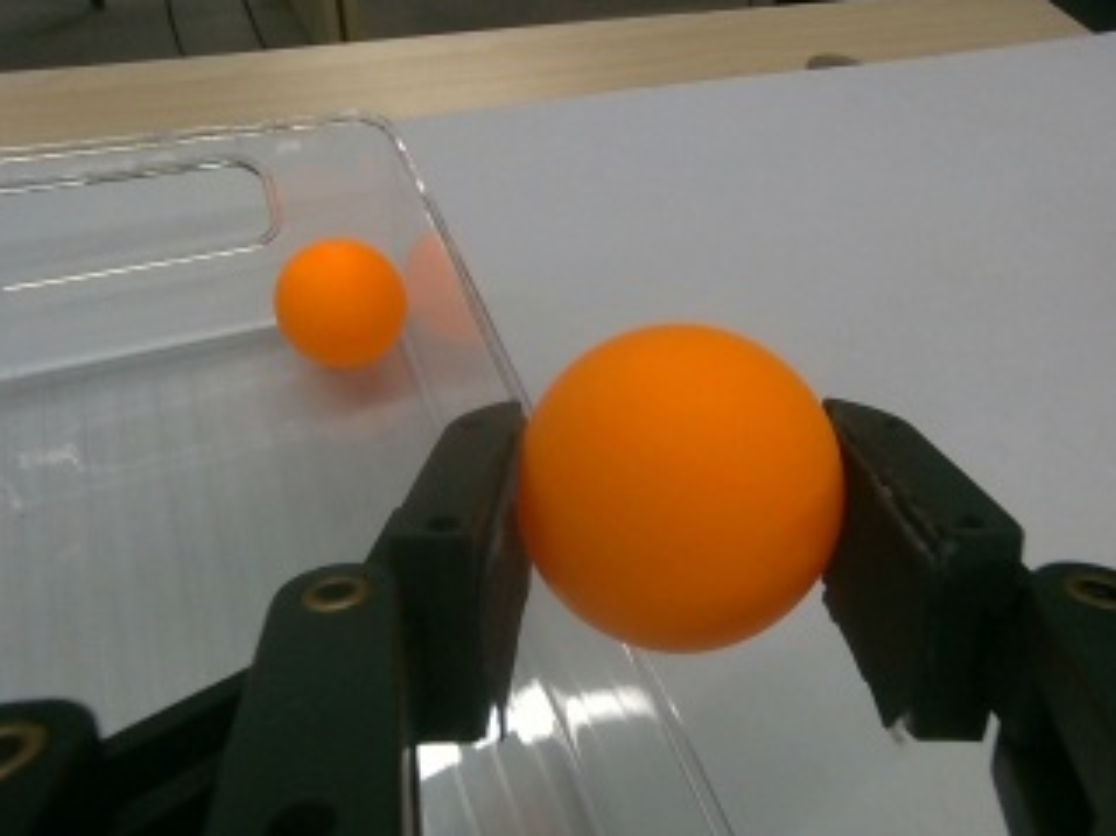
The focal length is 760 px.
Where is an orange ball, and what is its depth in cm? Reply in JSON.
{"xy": [683, 473], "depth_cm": 7.0}
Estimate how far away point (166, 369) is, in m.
0.249
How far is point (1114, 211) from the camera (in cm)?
39.0
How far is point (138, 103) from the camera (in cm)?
35.6
